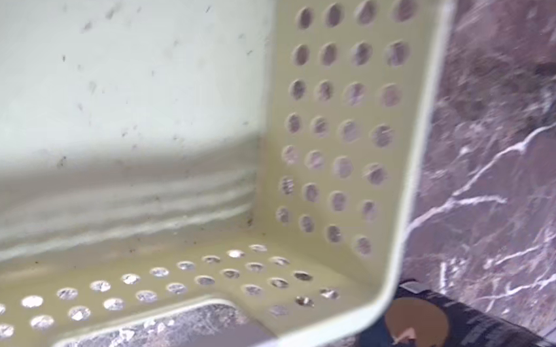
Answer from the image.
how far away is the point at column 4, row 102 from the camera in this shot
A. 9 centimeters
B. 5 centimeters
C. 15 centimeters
C
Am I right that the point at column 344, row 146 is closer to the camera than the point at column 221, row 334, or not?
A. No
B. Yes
A
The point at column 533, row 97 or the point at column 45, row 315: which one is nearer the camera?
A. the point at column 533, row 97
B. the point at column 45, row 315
B
